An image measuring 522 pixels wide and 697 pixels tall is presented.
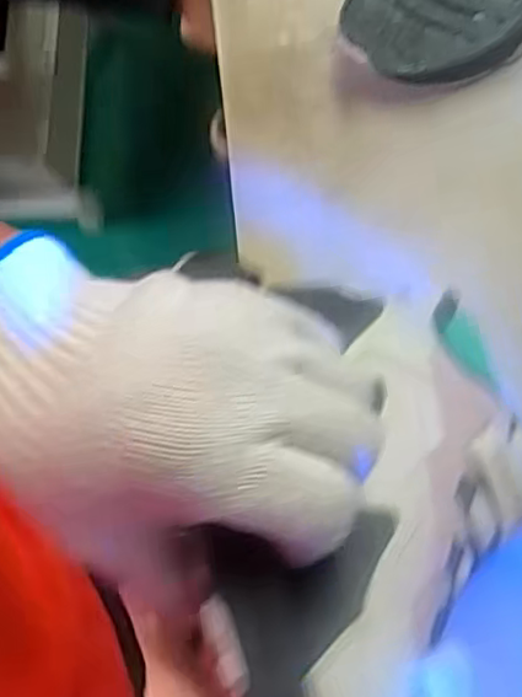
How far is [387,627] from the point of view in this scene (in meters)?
0.263

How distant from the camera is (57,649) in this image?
41.6cm

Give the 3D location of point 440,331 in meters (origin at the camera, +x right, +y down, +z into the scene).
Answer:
(0.083, -0.008, 0.354)

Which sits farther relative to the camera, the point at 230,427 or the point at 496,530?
the point at 496,530

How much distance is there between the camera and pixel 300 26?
1.465 ft

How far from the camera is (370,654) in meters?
0.258

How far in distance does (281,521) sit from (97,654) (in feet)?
0.877

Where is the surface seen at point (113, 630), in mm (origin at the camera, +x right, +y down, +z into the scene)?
(-87, 166, 483)

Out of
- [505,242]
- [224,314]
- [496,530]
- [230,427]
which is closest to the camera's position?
[230,427]

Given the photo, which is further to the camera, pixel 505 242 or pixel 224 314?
pixel 505 242

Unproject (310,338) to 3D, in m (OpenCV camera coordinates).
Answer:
(0.017, -0.004, 0.273)

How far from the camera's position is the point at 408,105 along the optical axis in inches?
16.85

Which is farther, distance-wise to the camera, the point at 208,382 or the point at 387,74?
the point at 387,74

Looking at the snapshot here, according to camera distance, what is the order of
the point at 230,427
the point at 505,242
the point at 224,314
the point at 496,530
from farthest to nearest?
the point at 505,242 → the point at 496,530 → the point at 224,314 → the point at 230,427

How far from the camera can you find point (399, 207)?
0.410 meters

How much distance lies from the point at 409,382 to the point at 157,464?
5.20 inches

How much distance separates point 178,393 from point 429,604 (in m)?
0.120

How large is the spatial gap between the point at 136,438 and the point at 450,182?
0.257 metres

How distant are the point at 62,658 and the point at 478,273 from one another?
0.292m

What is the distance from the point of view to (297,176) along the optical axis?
1.381ft

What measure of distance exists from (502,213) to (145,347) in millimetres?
245

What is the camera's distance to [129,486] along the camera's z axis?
0.239 m

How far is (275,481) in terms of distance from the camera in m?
0.233
